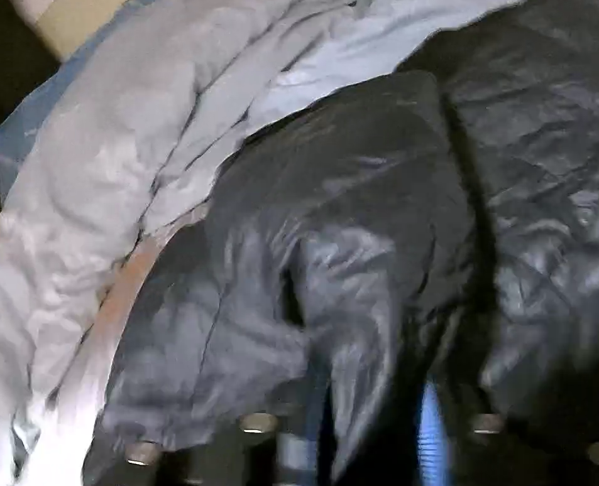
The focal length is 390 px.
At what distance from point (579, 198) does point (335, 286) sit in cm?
11.2

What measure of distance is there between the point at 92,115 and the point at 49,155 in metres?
0.11

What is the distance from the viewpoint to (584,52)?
159 millimetres

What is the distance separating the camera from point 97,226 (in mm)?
502

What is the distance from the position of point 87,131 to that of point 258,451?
23.37 inches

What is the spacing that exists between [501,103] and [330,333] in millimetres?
160

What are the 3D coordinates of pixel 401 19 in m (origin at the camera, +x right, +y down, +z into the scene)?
(0.101, -0.245, 0.360)

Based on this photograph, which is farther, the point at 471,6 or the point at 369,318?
the point at 471,6

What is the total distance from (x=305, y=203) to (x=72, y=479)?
0.37m

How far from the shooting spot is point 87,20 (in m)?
0.75

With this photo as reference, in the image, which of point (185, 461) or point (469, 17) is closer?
point (185, 461)

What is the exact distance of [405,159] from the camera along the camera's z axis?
5.05 inches

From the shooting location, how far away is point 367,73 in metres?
0.39

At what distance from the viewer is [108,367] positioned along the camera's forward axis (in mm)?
363

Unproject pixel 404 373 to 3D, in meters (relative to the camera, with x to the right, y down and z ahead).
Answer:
(0.026, 0.033, 0.091)

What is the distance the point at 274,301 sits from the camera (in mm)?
124

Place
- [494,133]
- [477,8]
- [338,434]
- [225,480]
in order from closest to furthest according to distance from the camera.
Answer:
[225,480] → [338,434] → [494,133] → [477,8]

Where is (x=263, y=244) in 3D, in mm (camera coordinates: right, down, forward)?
(-12, 0, 127)

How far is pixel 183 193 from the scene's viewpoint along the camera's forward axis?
1.601 ft

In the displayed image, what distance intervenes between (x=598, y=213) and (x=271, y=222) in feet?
0.41

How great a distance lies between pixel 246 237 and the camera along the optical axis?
0.13 meters

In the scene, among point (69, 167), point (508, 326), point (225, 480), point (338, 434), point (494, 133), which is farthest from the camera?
point (69, 167)

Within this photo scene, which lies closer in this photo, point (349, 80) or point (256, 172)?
point (256, 172)
